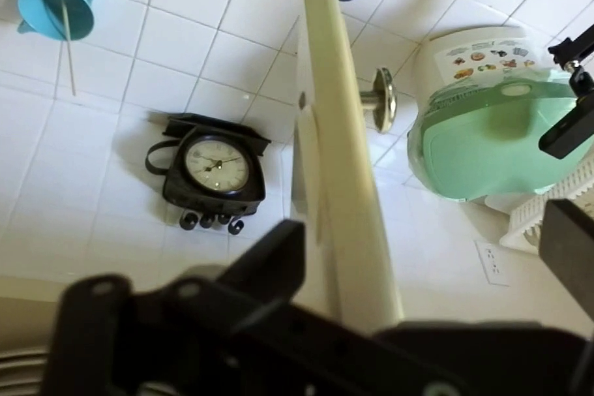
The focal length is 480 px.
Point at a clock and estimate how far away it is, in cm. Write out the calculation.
Position in the image: (215, 186)
Edges: (146, 167), (263, 178)
Size in pixels = √((263 − 146)² + (178 − 167)²) = 118 px
Actual size ≈ 21.0 cm
Distance from the camera = focal length × actual size / size in pixels = 480 × 21.0 / 118 = 85.4 cm
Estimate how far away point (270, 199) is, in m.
0.946
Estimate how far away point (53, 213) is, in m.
0.740
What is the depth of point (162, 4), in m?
0.747
